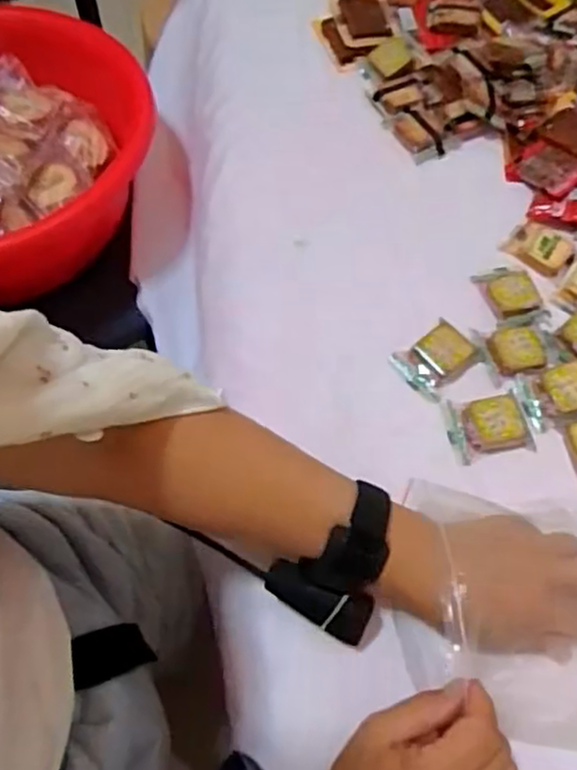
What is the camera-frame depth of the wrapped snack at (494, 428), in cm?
52.4
